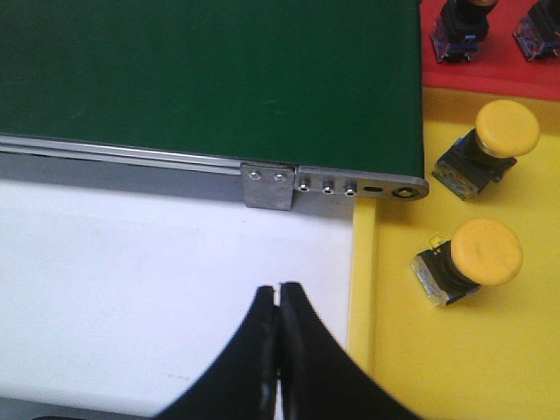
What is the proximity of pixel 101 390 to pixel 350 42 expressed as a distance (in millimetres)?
276

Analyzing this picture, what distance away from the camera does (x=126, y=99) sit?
0.270 m

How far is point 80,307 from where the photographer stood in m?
0.296

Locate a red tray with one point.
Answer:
(493,72)

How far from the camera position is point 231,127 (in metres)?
0.267

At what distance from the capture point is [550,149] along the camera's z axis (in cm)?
34.7

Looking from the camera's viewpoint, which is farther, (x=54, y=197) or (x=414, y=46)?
(x=54, y=197)

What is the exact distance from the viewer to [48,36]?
283 mm

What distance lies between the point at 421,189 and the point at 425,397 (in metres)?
0.133

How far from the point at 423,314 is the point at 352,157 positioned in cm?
12.2

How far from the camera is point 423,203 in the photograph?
1.078 ft

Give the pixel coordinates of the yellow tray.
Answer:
[493,353]

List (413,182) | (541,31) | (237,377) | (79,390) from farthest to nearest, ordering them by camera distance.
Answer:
1. (541,31)
2. (79,390)
3. (413,182)
4. (237,377)

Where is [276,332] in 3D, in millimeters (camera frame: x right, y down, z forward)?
(-1, 25, 89)

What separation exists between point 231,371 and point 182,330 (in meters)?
0.232

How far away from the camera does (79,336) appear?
29.0cm

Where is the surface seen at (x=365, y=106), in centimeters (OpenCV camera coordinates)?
(5.4, -6.5, 27.5)

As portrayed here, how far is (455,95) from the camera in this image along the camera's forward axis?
33.3 centimetres

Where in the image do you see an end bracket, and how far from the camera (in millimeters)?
(334, 185), 268 millimeters

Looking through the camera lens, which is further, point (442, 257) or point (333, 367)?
point (442, 257)
